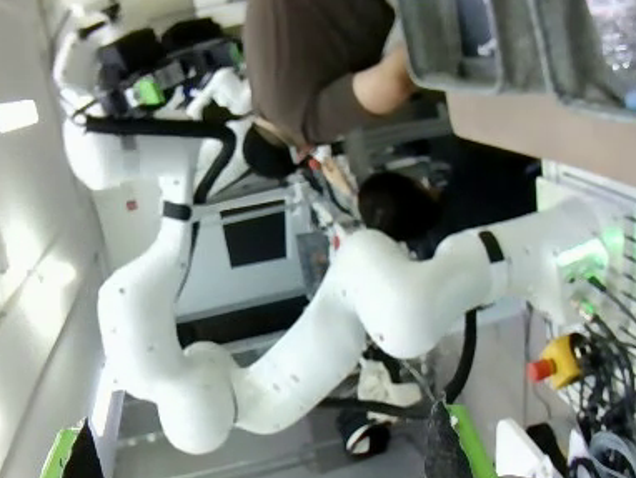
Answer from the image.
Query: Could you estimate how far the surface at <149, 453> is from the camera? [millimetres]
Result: 4377
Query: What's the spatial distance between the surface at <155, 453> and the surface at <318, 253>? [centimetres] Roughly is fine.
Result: 254
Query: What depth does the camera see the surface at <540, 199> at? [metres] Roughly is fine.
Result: 1.03
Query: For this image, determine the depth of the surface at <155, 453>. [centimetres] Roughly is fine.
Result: 438
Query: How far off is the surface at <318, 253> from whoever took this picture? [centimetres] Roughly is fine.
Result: 284
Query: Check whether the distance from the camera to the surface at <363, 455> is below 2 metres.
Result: no
